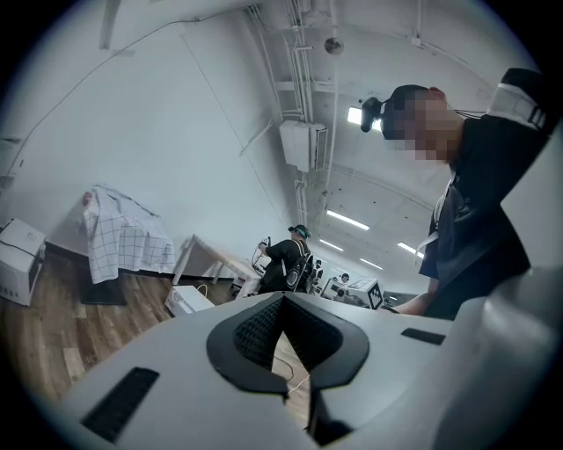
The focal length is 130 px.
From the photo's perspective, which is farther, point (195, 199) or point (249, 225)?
point (249, 225)

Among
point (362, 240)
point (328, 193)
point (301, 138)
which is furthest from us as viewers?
point (362, 240)

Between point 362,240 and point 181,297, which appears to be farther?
point 362,240

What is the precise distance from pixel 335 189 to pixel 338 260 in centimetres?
364.2

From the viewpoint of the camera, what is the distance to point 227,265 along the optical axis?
131.2 centimetres

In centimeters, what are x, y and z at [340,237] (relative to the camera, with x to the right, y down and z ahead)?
(282.0, 53.1, 603.4)

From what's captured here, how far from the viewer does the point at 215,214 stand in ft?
6.107

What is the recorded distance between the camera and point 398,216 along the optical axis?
124.44 inches

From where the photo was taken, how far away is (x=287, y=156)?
8.184ft

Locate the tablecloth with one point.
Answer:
(122, 236)

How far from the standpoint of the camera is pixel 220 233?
2.097m

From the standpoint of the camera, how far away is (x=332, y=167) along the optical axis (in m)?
2.796

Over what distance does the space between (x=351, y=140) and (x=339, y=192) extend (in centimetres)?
183.9

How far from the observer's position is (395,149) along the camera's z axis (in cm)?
171.4

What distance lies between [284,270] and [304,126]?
2.119m

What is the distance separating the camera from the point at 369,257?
5539 mm

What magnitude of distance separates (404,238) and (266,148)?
517.4cm

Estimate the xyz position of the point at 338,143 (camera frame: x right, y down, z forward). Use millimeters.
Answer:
(1120, -1655, 2278)
